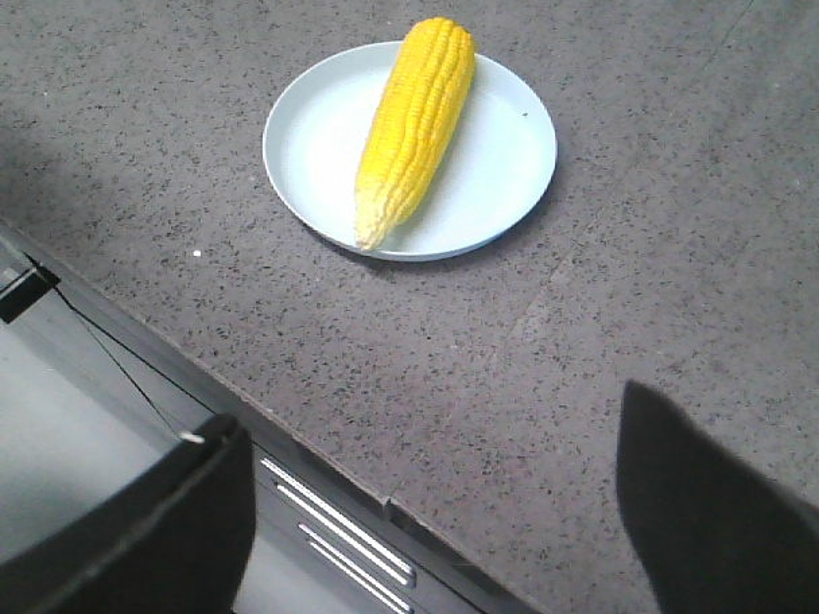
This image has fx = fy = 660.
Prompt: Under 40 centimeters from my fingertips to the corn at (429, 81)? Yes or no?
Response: Yes

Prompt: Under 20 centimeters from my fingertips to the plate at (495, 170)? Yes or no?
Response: No

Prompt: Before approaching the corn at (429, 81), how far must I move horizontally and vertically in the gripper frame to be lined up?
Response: 0.4 centimeters to the left, 4.0 centimeters up

